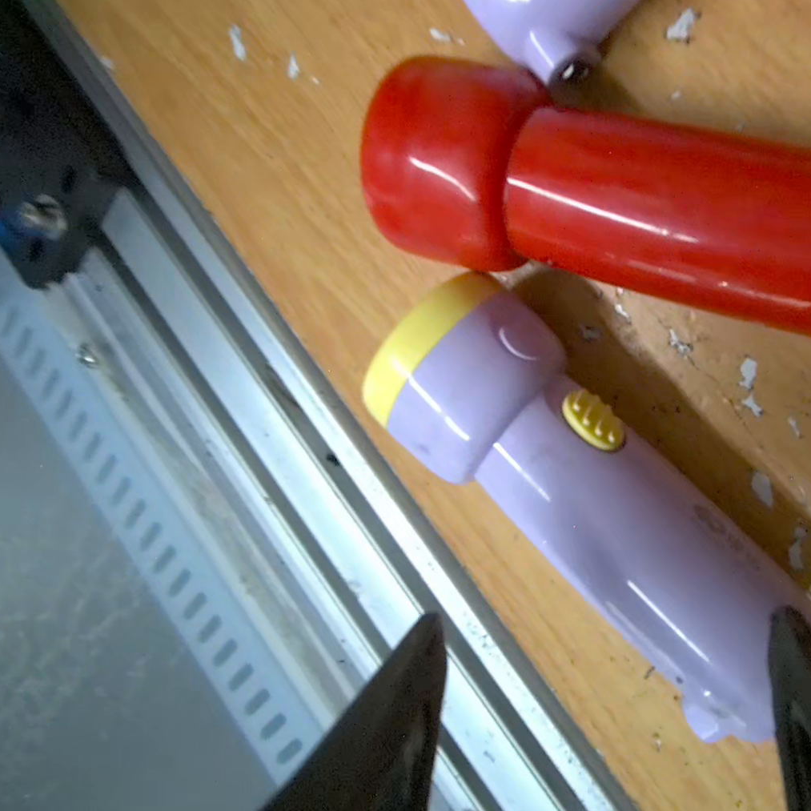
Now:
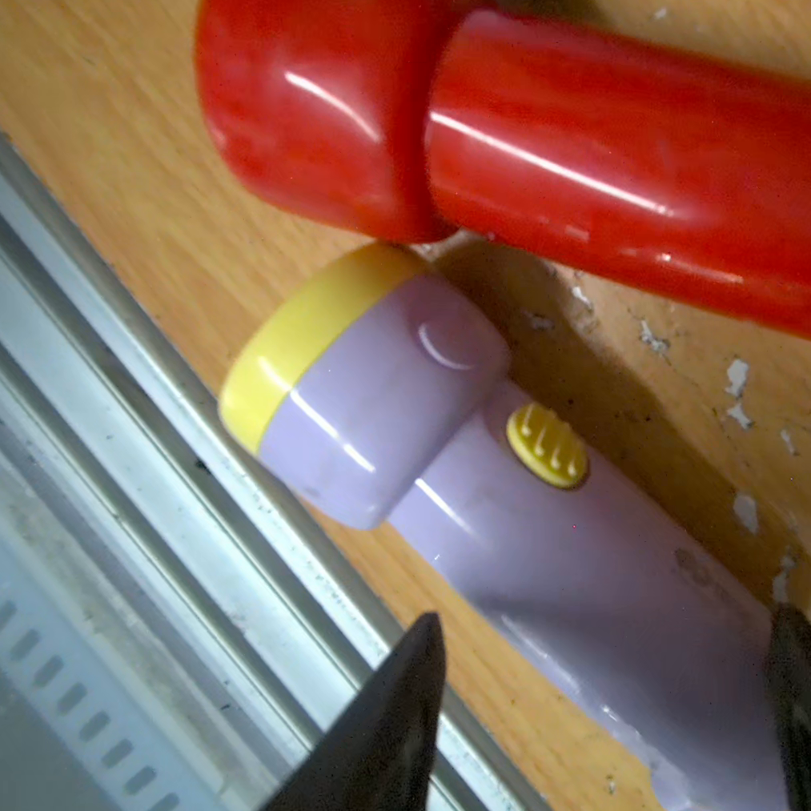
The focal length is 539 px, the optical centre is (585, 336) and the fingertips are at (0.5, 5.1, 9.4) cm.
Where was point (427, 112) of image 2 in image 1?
[506, 179]
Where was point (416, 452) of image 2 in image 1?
[495, 422]
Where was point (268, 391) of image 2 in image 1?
[395, 377]
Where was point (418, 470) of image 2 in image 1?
[496, 435]
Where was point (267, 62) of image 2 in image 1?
[404, 154]
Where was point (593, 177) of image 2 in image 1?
[619, 215]
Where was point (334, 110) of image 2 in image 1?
[445, 182]
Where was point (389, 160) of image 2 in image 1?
[481, 213]
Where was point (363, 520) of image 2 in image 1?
[457, 476]
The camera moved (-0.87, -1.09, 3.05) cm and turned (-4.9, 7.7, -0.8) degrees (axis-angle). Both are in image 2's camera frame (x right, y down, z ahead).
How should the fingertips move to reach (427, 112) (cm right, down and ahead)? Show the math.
Match in image 1: (506, 179)
Lens distortion: small
With the camera's turn undone = (506, 179) rotated by (4.9, -7.7, 0.8) degrees = (429, 120)
Disparity in y = 120 − 112 = 8 px, too small to triangulate
Depth by eye ≈ 7.7 cm
Right of the camera ≈ -2.3 cm
Down from the camera ≈ -3.0 cm
Offset = (right, down, depth) − fingertips = (-2.3, -3.0, 7.7) − (0.5, 5.1, 9.4) = (-2.8, -8.1, -1.7) cm
Between the fingers? no
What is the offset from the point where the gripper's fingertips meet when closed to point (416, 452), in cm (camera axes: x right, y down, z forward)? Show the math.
Match in image 1: (495, 422)
Lens distortion: small
With the camera's turn undone = (495, 422) rotated by (4.9, -7.7, 0.8) degrees = (419, 375)
Disparity in y = 375 − 452 = -77 px
Pixels from centre = 375 − 336 = 39 px
Depth = (focal length × move down − pixels from centre × move ahead) ÷ disparity = (539 × (-1.09) − 39 × 3.05) ÷ (-77) = (-587.51 − 118.95) ÷ (-77) = -706.46 ÷ (-77) = 9.2 cm
Right of the camera ≈ -2.9 cm
Down from the camera ≈ 1.8 cm
Offset = (right, down, depth) − fingertips = (-2.9, 1.8, 9.2) − (0.5, 5.1, 9.4) = (-3.4, -3.3, -0.2) cm
Between the fingers? no
